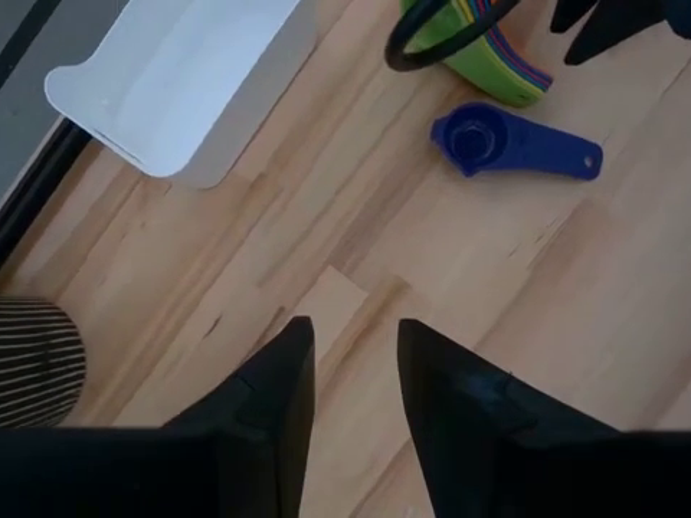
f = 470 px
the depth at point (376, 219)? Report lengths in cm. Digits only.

39.2

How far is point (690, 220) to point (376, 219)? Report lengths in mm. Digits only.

240

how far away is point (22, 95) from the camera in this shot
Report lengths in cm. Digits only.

139.2

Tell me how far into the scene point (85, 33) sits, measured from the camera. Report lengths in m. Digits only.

1.391

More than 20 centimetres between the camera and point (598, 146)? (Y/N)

Y

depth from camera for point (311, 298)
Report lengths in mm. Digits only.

391

